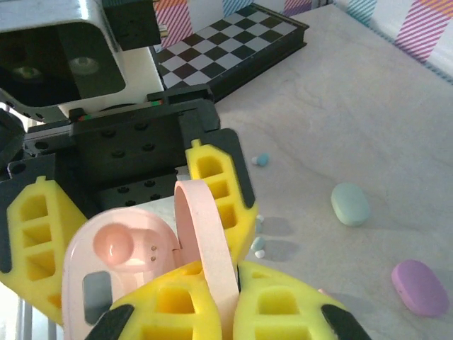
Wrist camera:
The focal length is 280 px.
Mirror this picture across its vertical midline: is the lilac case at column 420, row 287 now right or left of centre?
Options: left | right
left
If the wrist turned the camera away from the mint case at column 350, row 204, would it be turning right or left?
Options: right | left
left
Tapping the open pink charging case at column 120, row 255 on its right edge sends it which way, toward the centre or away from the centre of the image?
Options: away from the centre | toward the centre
away from the centre
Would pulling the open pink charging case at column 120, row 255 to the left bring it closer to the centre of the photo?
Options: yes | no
no
